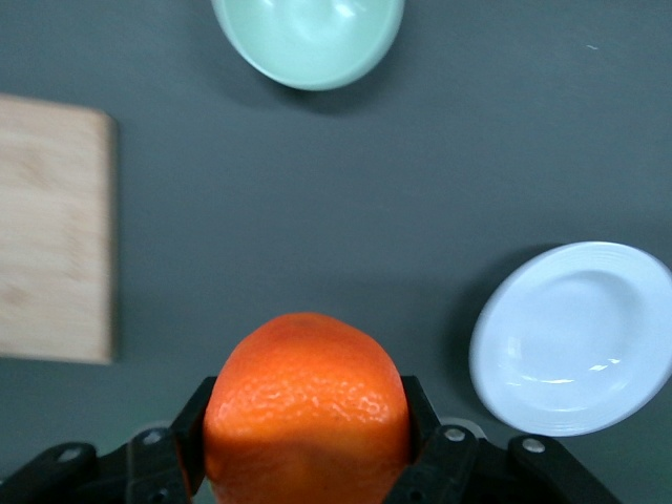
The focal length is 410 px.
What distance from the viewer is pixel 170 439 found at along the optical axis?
11.1cm

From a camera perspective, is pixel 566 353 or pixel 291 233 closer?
pixel 291 233

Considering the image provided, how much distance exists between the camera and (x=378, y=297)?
41.8cm

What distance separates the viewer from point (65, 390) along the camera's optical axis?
42.1cm

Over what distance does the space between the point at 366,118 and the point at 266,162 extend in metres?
0.100

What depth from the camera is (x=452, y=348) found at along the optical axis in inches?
17.32

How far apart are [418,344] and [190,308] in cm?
23.9

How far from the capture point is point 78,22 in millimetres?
334

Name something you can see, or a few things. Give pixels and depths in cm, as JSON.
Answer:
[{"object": "orange", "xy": [306, 404], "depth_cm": 11.9}]

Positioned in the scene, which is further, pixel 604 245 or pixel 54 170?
pixel 604 245

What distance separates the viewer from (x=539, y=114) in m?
0.379

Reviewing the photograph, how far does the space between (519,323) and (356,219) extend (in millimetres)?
201

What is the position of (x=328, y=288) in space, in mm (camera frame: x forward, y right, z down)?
(411, -11, 32)

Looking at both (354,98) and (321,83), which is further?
(354,98)

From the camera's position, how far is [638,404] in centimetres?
45.0

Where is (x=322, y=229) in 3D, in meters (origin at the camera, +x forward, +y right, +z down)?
(0.394, -0.016, -0.026)

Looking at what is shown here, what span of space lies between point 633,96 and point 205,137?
401mm

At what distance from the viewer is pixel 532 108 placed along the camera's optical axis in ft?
1.237
